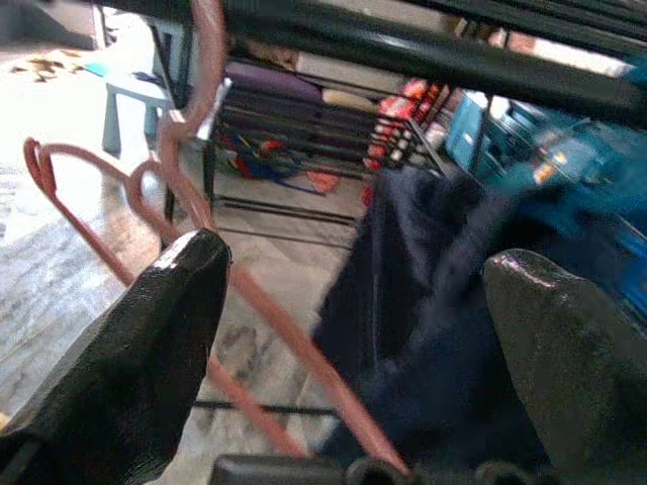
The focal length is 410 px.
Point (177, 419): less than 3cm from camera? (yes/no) No.
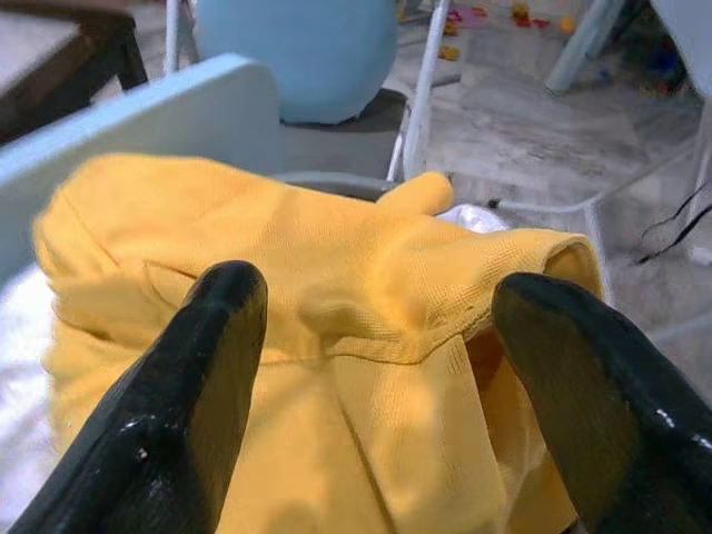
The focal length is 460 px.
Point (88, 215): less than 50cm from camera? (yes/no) Yes.
